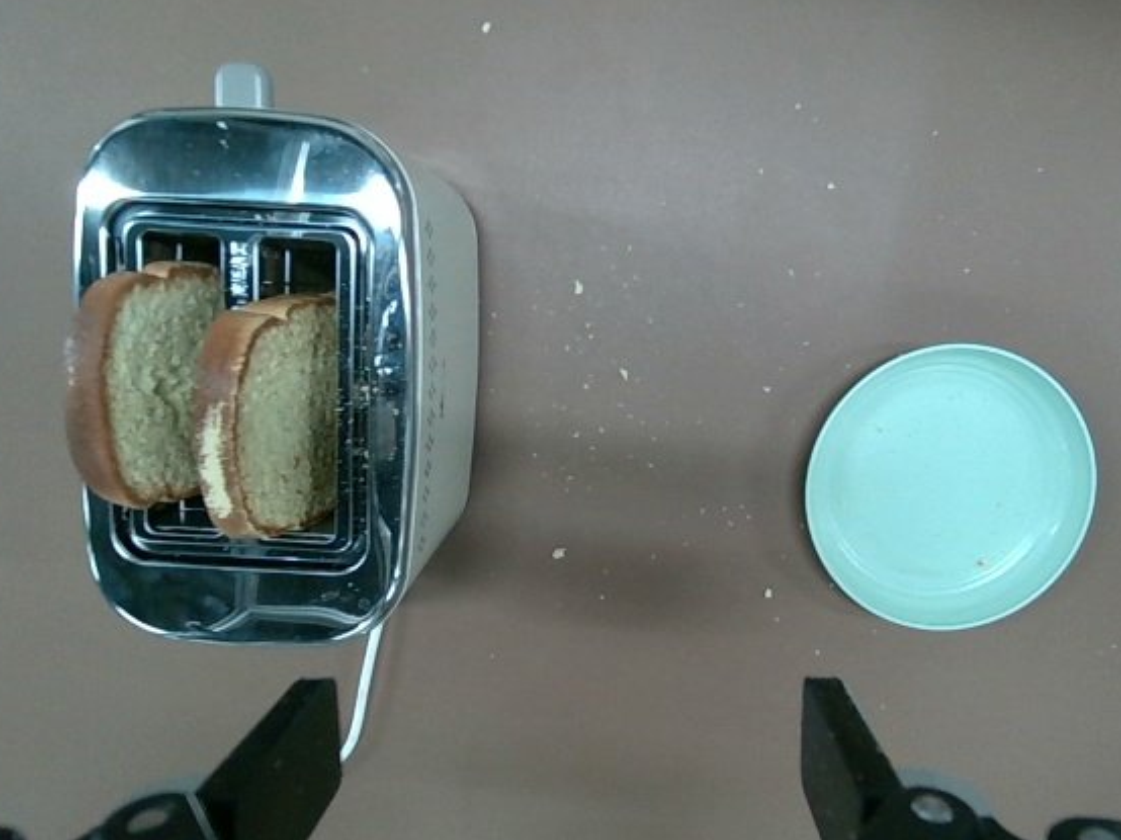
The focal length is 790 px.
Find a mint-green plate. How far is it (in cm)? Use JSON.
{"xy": [952, 480], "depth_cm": 54.6}
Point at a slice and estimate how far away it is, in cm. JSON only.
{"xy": [142, 322], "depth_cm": 32.3}
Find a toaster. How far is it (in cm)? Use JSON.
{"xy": [300, 205], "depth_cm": 34.1}
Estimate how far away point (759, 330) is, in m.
0.54
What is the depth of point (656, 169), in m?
0.52
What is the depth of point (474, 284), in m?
0.50
